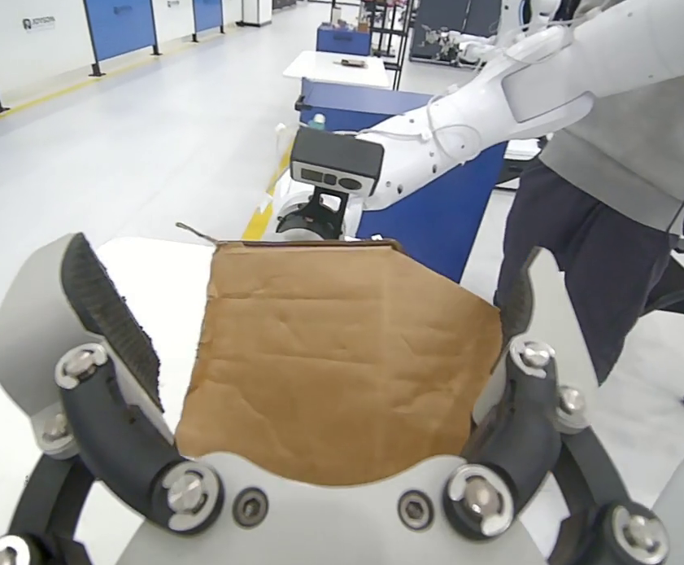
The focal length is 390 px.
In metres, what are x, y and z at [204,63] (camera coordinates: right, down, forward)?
(-1.670, -2.650, 4.367)

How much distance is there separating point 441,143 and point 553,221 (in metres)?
0.57

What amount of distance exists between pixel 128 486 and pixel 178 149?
110.80 inches

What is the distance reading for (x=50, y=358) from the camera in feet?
0.23

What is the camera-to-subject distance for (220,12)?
5.64 meters

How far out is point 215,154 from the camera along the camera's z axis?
2.51 meters

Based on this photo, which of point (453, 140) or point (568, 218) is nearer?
point (453, 140)

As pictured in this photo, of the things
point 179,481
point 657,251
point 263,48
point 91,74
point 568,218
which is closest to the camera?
point 179,481

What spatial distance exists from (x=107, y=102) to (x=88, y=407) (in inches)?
151.65

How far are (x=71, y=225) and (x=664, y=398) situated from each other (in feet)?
8.38

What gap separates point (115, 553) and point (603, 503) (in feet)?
1.45

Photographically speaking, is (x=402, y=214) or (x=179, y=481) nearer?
(x=179, y=481)

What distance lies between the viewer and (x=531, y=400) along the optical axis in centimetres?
8.2

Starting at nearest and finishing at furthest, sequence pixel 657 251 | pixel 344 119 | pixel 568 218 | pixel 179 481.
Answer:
pixel 179 481 → pixel 657 251 → pixel 568 218 → pixel 344 119

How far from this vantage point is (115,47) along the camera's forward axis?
371.4 cm

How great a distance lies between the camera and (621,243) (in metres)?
0.79

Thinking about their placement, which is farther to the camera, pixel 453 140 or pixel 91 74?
pixel 91 74

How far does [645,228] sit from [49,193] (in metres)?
2.49

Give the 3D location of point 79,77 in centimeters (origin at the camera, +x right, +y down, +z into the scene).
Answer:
(-262.9, -202.3, 350.3)

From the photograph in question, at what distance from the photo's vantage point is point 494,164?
1.15 meters

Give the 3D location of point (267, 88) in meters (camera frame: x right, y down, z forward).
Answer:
(-0.763, -1.999, 3.797)

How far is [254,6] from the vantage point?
580.6cm

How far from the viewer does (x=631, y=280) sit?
32.63 inches
